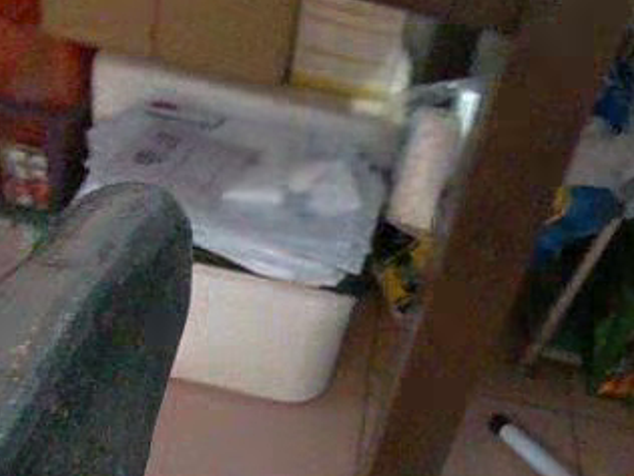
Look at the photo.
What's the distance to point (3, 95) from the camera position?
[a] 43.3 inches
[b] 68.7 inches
[a] 43.3 inches
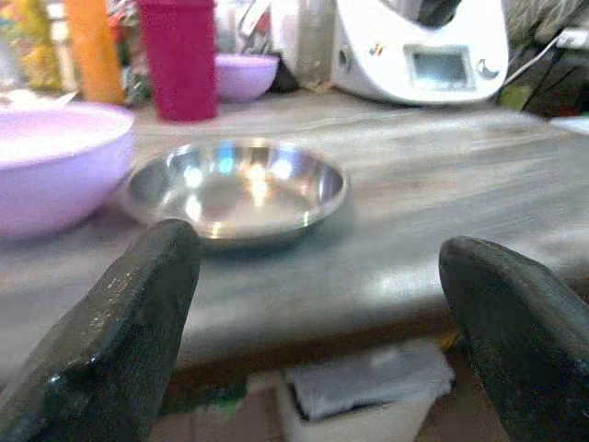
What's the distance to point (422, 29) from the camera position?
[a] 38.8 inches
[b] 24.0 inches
[b] 24.0 inches
